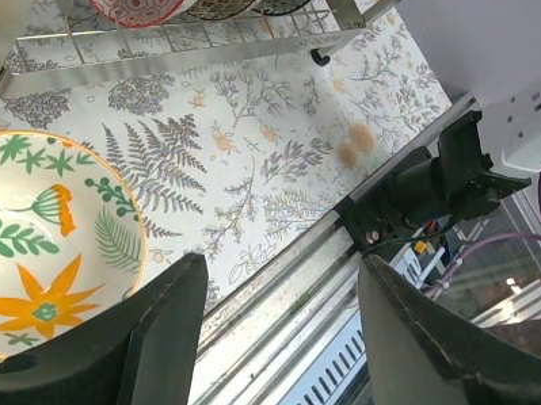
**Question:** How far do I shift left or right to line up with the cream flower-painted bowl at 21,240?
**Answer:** 6.2 inches left

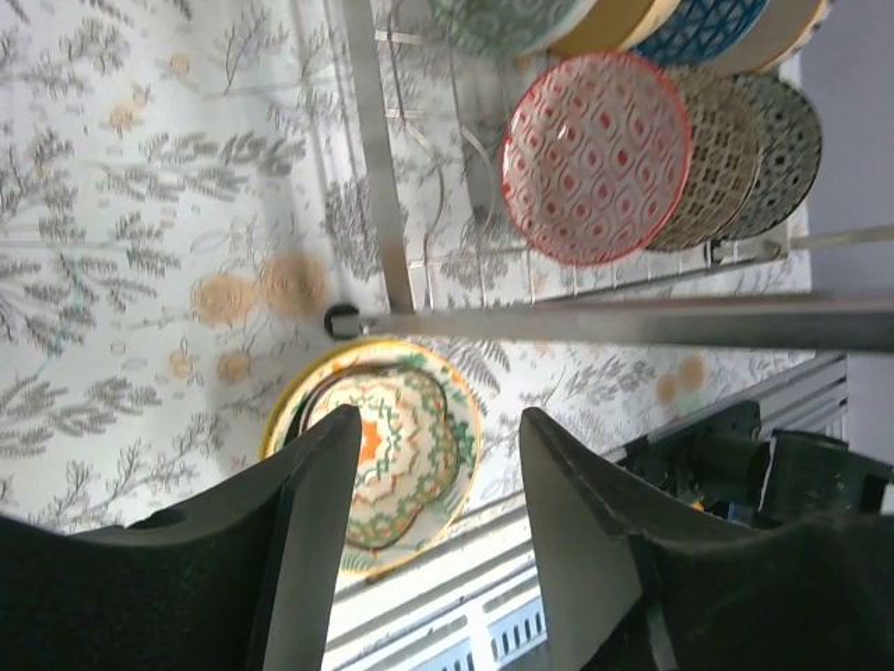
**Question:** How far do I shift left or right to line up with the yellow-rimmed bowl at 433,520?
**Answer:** 0.2 inches left

